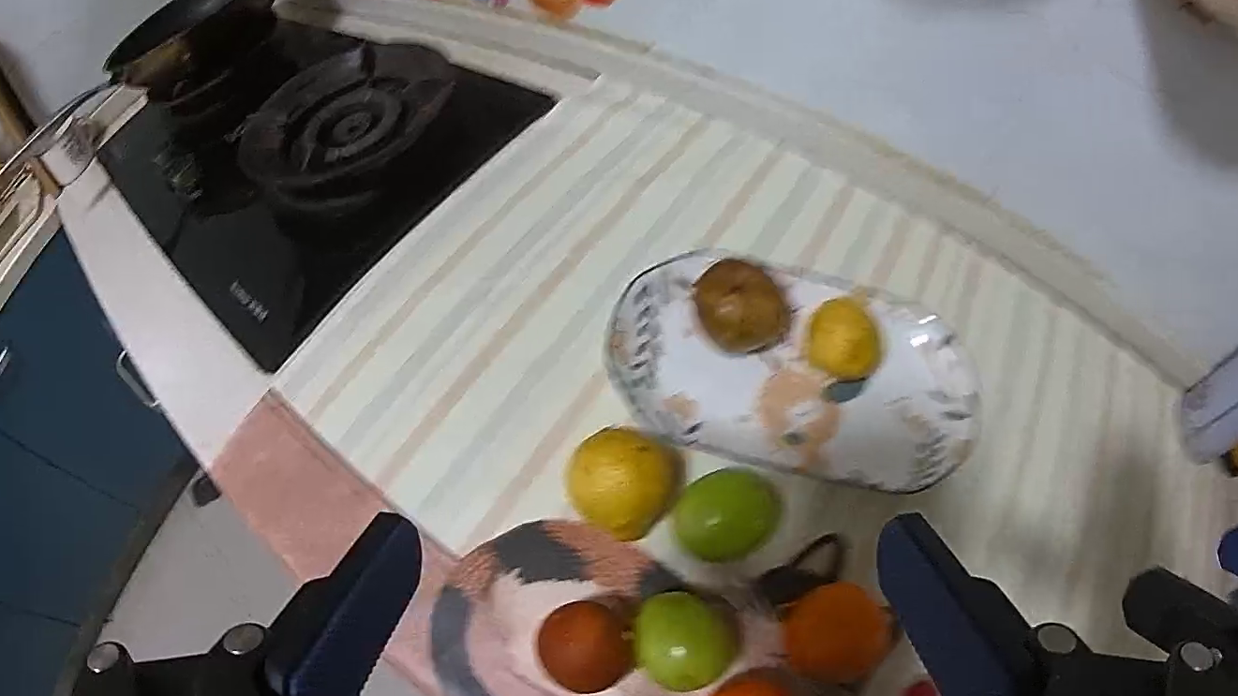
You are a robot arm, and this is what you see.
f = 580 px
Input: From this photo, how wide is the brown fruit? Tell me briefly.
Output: In reality, the brown fruit is 6 centimeters wide.
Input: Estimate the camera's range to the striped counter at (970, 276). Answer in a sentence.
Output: The camera sees the striped counter at a depth of 47 centimeters.
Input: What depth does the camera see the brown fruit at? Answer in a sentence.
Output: From where the picture was taken, the brown fruit is about 37 centimeters away.
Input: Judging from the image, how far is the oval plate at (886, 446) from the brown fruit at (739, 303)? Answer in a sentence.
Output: The distance of the oval plate from the brown fruit is about 15 centimeters.
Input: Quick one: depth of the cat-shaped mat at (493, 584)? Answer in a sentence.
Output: In this image, the depth of the cat-shaped mat is roughly 33 centimeters.
